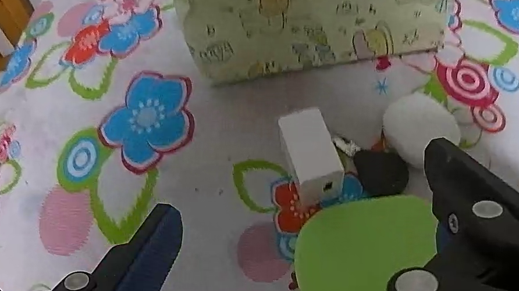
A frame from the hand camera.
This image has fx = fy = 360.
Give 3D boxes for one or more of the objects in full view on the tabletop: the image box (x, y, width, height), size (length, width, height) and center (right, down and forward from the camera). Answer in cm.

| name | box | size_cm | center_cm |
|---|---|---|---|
| white rectangular box | [278, 108, 66, 99] | [4.9, 2.7, 3.6] | [3.1, 1.1, 21.4] |

